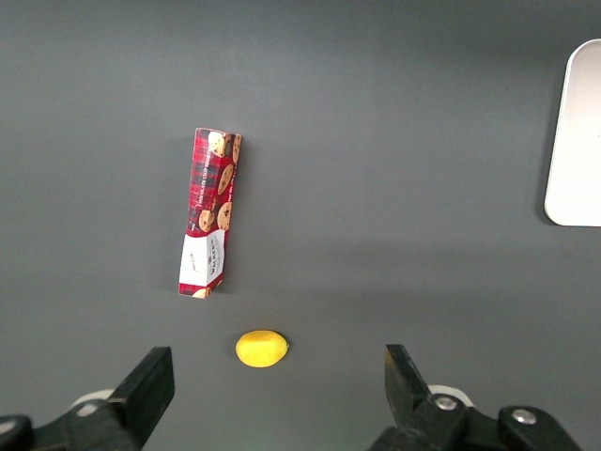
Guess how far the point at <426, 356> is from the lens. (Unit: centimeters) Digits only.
61.9

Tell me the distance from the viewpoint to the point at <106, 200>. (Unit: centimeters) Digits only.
54.8

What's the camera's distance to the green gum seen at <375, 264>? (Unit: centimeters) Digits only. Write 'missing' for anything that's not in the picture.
missing

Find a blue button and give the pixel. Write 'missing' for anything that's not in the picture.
missing

